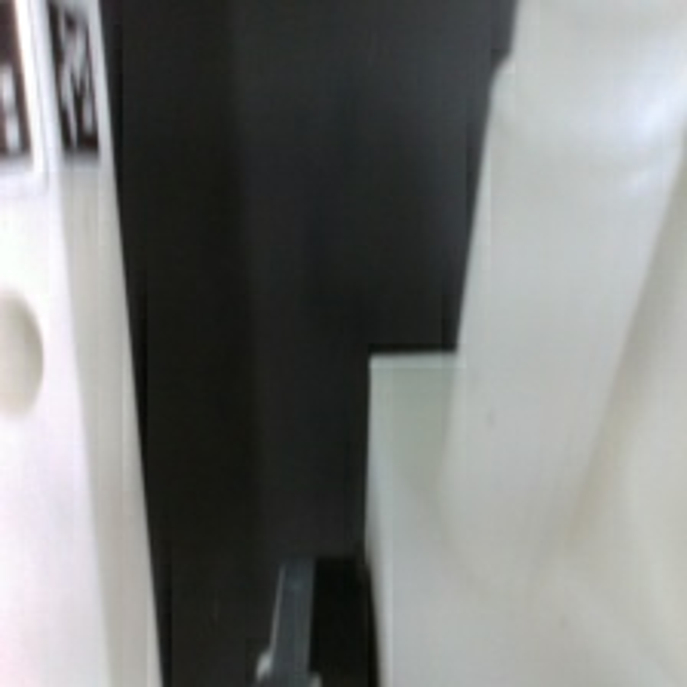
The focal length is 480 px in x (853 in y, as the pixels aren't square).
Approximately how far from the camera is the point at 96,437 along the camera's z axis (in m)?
0.116

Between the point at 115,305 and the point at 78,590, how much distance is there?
0.134 feet

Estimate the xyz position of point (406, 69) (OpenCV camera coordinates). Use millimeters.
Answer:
(16, -42, 135)

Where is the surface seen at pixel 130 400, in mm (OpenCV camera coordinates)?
(-60, 10, 134)

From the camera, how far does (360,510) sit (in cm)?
14.6

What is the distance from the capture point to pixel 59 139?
108mm

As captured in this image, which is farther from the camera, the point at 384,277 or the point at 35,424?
the point at 384,277

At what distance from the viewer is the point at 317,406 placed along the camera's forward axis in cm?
14.3

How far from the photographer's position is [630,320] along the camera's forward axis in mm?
133

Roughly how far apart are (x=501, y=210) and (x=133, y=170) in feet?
0.326

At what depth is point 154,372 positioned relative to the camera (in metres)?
0.139

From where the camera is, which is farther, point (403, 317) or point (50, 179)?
point (403, 317)

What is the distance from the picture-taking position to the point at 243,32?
0.431ft

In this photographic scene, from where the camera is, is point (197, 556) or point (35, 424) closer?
point (35, 424)

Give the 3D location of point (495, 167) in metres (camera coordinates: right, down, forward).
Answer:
(0.038, -0.025, 0.127)

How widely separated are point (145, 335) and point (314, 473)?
2.09 inches

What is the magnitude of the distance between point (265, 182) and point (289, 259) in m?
0.014

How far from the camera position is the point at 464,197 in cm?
13.9

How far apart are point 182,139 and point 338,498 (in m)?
0.073

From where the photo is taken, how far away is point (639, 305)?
0.133 metres
